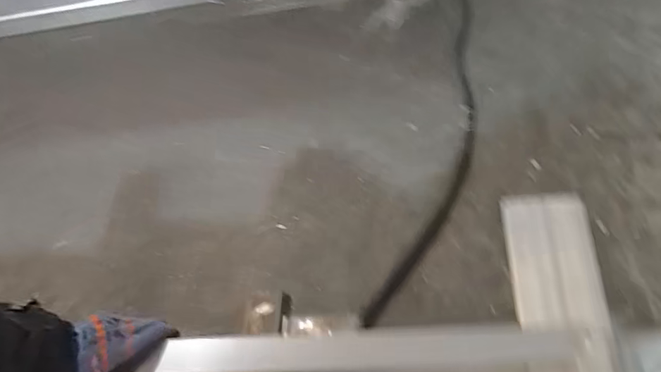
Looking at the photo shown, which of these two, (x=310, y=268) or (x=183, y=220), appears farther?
(x=183, y=220)

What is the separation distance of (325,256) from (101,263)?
67.3 cm

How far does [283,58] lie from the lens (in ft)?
5.43

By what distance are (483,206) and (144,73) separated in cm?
132.3

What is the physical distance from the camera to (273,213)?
4.463ft

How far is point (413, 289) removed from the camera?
3.911ft

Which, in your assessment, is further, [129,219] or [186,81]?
[186,81]

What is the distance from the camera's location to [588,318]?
1.726 feet

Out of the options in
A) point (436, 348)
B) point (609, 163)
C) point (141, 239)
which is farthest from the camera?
point (141, 239)

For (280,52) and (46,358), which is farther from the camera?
(280,52)

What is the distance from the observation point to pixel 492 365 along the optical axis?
20.74 inches

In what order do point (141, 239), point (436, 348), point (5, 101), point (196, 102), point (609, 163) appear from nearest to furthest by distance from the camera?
point (436, 348)
point (609, 163)
point (141, 239)
point (196, 102)
point (5, 101)

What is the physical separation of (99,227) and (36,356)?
101.8cm

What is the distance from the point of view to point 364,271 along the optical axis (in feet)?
4.08

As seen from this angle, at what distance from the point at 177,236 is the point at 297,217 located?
0.36m

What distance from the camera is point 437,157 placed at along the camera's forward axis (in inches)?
53.27

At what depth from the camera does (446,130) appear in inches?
53.42

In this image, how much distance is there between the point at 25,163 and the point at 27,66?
39.9 centimetres

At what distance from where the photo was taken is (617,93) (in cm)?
129.5

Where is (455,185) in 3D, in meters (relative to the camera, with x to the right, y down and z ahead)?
(0.397, -0.002, 1.318)

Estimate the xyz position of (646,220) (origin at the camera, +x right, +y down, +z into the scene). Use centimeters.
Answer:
(92.6, 10.2, 115.1)

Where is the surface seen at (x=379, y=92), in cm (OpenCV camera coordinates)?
(18.9, -35.3, 159.4)

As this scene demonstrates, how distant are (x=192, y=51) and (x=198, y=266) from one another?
2.711 feet
